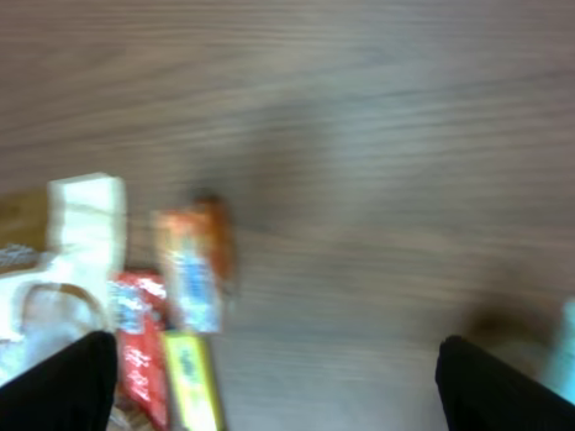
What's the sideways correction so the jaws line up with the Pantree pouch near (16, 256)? Approximately 0.181 meters to the left.
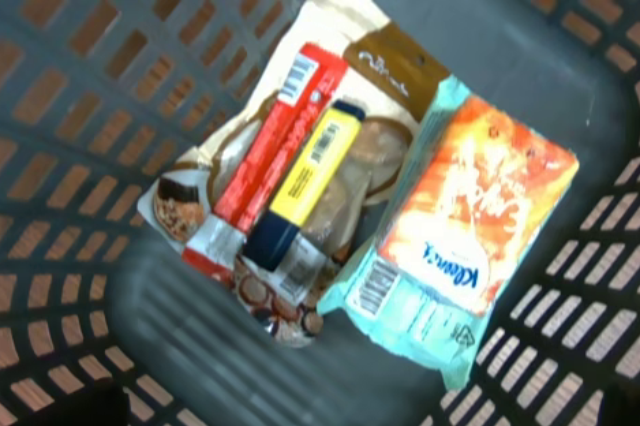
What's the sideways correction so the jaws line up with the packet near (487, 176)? Approximately 0.052 meters to the right.
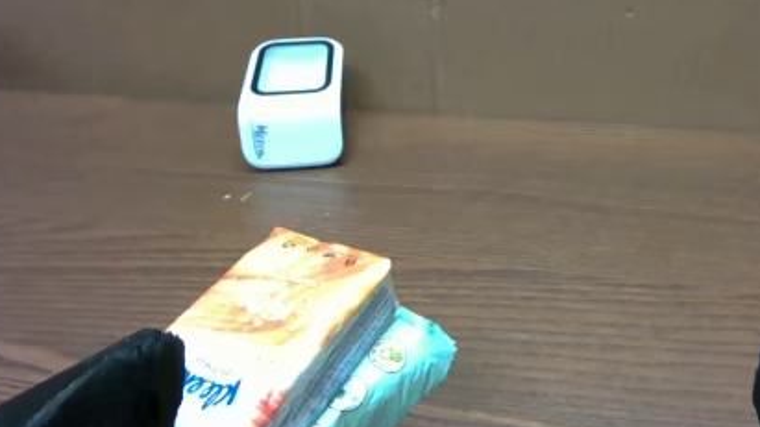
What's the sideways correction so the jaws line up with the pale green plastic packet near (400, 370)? Approximately 0.024 meters to the left.
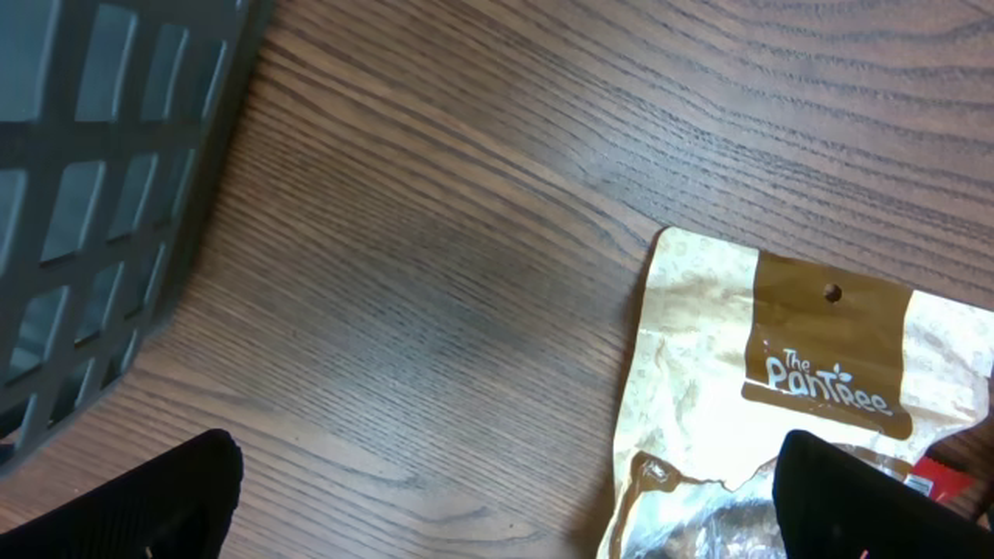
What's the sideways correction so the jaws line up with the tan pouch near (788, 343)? Approximately 0.119 meters to the right.
